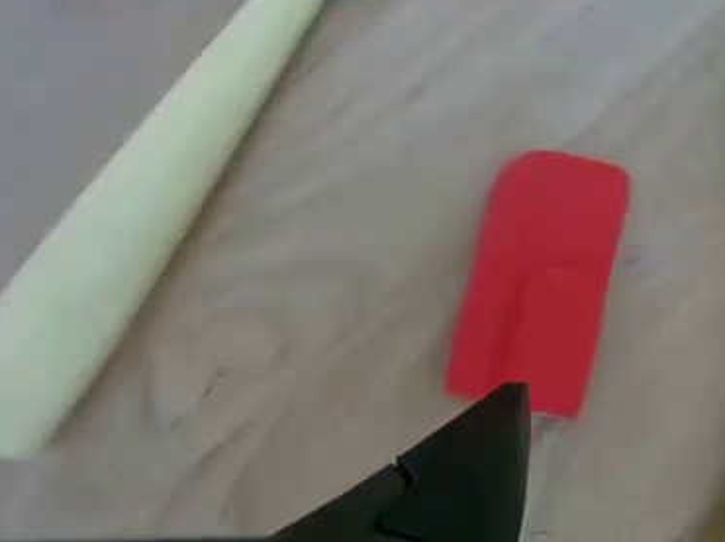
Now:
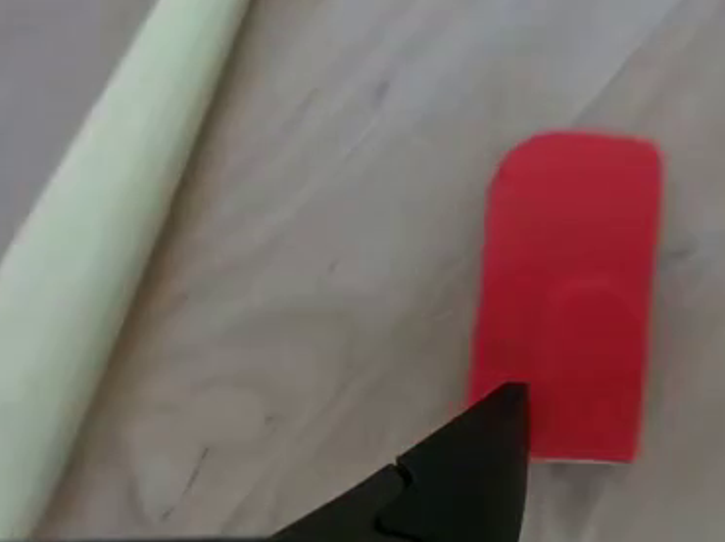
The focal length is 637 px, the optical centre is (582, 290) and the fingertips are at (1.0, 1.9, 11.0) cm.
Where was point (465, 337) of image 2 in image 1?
[452, 303]
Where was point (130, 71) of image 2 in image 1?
[218, 47]
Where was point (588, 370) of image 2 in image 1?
[553, 337]
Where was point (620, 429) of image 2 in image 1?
[572, 392]
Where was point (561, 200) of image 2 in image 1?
[547, 204]
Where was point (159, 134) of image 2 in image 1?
[233, 102]
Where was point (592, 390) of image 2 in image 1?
[555, 352]
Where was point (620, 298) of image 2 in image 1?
[583, 290]
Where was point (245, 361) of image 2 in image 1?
[267, 299]
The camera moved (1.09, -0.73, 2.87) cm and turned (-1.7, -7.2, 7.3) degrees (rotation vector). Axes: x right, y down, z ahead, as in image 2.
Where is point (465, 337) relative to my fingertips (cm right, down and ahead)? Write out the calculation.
Match in image 1: (452, 303)
Lens distortion: small
Without the rotation = (452, 303) rotated by (1.7, 7.2, -7.3) degrees = (535, 295)
Parallax in x = 535 - 465 = 70 px
Pixels from centre = 535 - 582 = -47 px
Depth = (focal length × move right - pixels from centre × move ahead) / parallax = (637 × 1.09 - (-47) × 2.87) / 70 = (694.33 - (-134.89)) / 70 = 829.22 / 70 = 11.8 cm
Right of the camera = (x - centre x) × depth / focal length = (465 - 582) × 11.8 / 637 = -2.2 cm
Down from the camera = (y - centre y) × depth / focal length = (337 - 290) × 11.8 / 637 = 0.9 cm
From the fingertips = (right, down, depth) - fingertips = (-2.2, 0.9, 11.8) - (1.0, 1.9, 11.0) = (-3.2, -1.0, 0.8) cm
If I closed now, would that point be between the fingertips? maybe
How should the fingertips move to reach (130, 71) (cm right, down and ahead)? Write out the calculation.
Match in image 1: (218, 47)
Lens distortion: small
Without the rotation = (218, 47) rotated by (1.7, 7.2, -7.3) degrees = (287, 82)
Parallax in x = 287 - 130 = 157 px
Pixels from centre = 287 - 582 = -295 px
Depth = (focal length × move right - pixels from centre × move ahead) / parallax = (637 × 1.09 - (-295) × 2.87) / 157 = (694.33 - (-846.65)) / 157 = 1540.98 / 157 = 9.8 cm
Right of the camera = (x - centre x) × depth / focal length = (130 - 582) × 9.8 / 637 = -7.0 cm
Down from the camera = (y - centre y) × depth / focal length = (71 - 290) × 9.8 / 637 = -3.4 cm
From the fingertips = (right, down, depth) - fingertips = (-7.0, -3.4, 9.8) - (1.0, 1.9, 11.0) = (-8.0, -5.3, -1.2) cm
If I closed now, would that point be between the fingertips? no
